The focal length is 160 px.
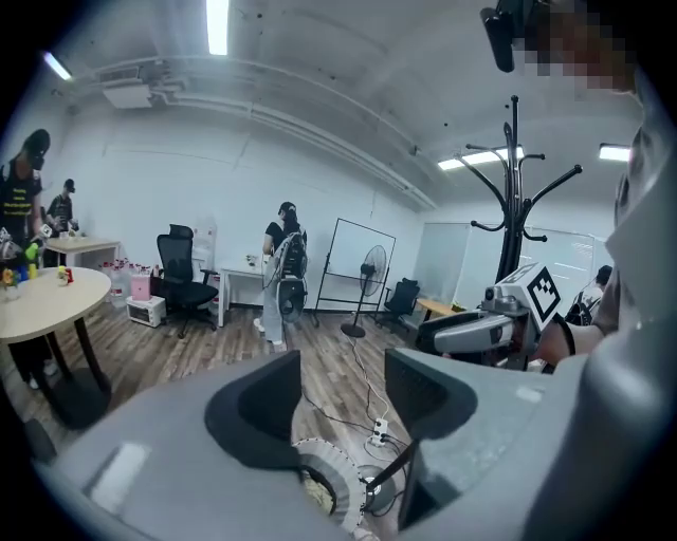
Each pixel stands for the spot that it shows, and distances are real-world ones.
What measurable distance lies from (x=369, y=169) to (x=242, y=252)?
2322 mm

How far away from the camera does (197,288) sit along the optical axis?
56.40 inches

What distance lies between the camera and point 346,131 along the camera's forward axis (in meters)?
2.145

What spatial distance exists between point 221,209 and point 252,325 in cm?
161.7

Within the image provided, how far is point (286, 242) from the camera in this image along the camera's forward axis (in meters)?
1.406

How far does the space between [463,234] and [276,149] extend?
3.461 metres

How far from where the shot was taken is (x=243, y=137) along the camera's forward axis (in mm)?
1669

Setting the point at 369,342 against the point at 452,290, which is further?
the point at 452,290

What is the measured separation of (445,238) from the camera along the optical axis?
279.8 cm

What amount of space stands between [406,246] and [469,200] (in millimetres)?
1585

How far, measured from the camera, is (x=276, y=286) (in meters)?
1.492

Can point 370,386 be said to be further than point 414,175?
No

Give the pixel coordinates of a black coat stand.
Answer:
(512, 200)

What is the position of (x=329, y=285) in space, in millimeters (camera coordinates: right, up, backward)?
(-185, -229, -2743)

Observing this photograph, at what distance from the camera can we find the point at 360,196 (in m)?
2.702

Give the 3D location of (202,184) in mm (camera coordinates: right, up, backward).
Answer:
(-1844, 1189, -1574)

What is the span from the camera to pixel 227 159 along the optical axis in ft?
5.425

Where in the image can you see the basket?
(323, 477)
